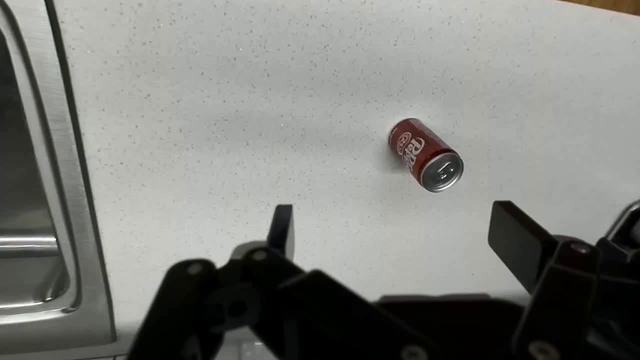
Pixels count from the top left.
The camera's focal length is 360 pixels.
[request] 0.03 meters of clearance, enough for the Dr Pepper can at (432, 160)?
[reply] no
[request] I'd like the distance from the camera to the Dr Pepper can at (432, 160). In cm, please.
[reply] 42.0
